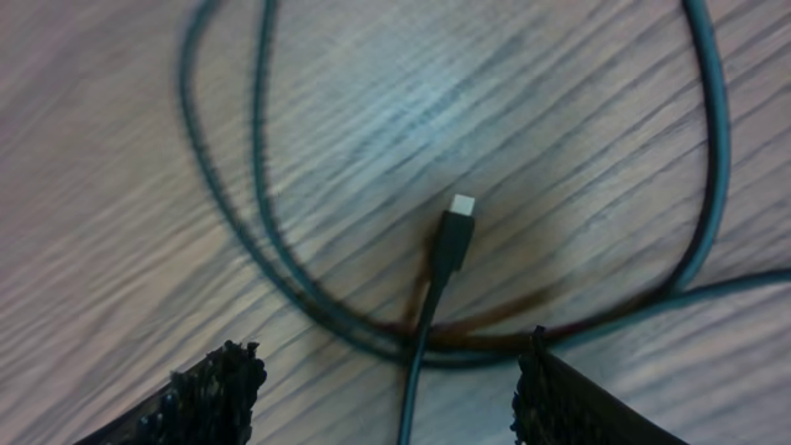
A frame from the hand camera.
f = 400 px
How much space is there between your fingertips and the connector located at x=457, y=223?
6.7 cm.

